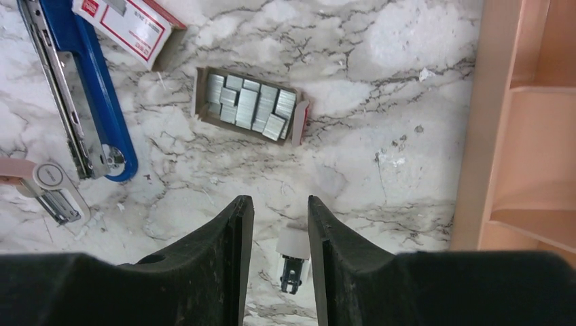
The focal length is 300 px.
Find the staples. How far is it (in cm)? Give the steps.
Location: (248, 107)
Endpoints: (242, 127), (249, 90)
Size in pixels = √((249 - 242)² + (127 - 90)²) = 38 px
Real size ≈ 2.8 cm
Depth = focal length · real size / size in pixels = 300 · 2.8 / 38 = 22.1 cm
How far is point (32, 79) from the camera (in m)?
0.24
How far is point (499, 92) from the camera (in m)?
0.16
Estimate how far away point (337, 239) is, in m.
0.09
